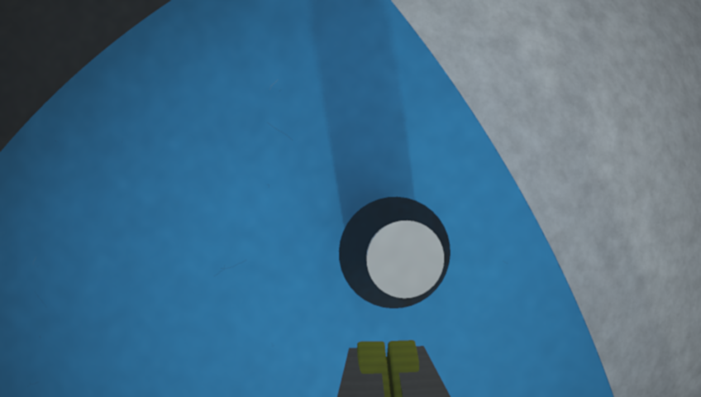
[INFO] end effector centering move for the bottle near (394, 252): 0.008 m right, 0.006 m up
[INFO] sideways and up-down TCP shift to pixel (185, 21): 0.177 m left, 0.124 m up
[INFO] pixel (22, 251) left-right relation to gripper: Left
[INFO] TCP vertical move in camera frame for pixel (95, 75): Up
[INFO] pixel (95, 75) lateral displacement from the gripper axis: 0.289 m left
